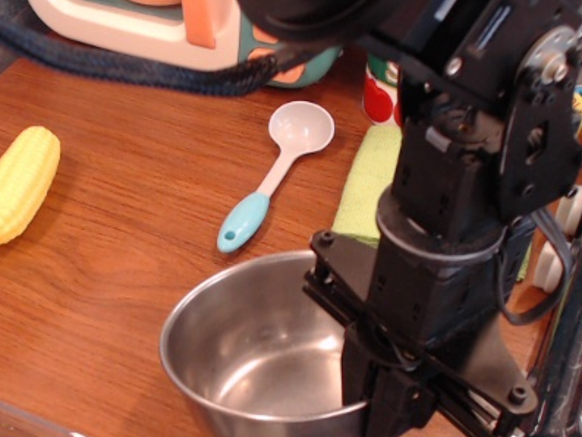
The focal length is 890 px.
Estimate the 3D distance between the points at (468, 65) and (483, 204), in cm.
6.3
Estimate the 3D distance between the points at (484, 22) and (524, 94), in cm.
2.7
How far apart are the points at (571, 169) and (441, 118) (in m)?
0.04
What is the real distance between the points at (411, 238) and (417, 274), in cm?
1.8
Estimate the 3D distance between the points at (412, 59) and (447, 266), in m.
0.09
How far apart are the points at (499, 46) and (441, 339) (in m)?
0.12
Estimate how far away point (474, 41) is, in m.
0.20
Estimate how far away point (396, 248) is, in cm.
27.2
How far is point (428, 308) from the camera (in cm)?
28.5
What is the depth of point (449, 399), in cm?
30.7
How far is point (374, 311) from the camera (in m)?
0.31
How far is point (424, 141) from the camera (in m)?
0.26
